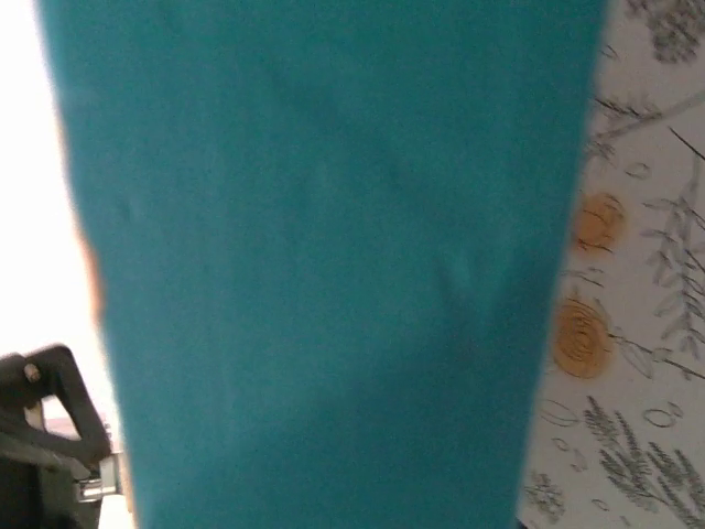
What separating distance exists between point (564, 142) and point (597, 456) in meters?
0.10

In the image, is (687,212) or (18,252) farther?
(18,252)

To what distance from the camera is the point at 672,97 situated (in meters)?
0.13

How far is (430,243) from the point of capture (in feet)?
0.53

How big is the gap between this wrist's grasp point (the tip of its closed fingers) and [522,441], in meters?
0.12

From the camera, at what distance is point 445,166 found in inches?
6.24

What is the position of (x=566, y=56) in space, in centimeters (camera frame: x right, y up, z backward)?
(6.6, 6.5, -15.3)

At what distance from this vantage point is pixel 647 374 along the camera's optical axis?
0.14 meters

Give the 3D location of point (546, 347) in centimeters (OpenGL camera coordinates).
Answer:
(7.0, -3.0, -17.8)

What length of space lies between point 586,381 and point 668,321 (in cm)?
3.7

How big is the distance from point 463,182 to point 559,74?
0.04 m

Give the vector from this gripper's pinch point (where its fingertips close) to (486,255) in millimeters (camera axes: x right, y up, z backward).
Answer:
(51, 38, -69)

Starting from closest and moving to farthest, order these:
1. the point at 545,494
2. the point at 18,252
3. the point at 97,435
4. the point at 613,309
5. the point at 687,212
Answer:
the point at 687,212 < the point at 613,309 < the point at 545,494 < the point at 97,435 < the point at 18,252

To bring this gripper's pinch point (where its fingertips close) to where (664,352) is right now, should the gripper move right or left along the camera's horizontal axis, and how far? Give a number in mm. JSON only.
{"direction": "right", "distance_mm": 94}

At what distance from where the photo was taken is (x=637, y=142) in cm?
14.4

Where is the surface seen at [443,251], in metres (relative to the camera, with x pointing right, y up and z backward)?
(0.030, 0.004, -0.161)

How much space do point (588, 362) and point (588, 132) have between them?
7.5cm

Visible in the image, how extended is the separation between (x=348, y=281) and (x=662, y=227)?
0.09 m

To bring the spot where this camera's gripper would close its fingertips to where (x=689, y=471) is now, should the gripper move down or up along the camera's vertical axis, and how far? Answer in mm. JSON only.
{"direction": "down", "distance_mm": 21}

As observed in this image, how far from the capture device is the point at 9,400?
0.21 m

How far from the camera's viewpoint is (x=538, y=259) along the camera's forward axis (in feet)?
0.56

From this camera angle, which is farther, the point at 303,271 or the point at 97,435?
the point at 97,435

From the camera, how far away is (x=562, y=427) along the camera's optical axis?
175mm

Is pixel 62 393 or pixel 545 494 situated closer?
pixel 545 494

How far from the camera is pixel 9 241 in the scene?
26.29 inches

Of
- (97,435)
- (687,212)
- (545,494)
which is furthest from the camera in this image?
(97,435)

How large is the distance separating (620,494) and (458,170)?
11.4 centimetres
